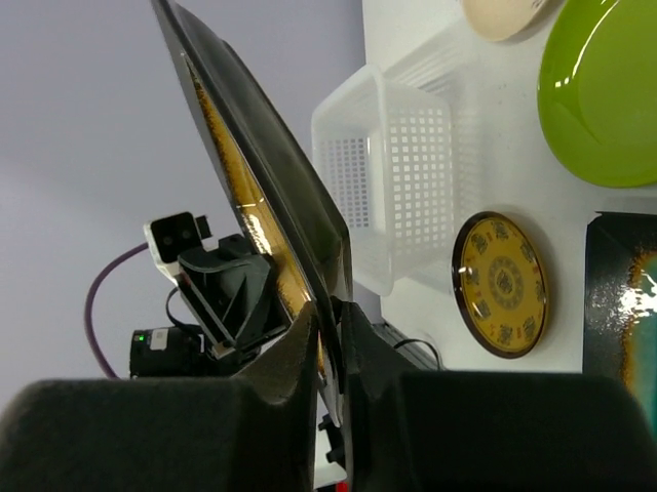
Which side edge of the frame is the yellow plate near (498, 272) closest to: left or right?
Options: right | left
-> right
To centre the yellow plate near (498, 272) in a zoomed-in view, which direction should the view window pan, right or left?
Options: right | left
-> right
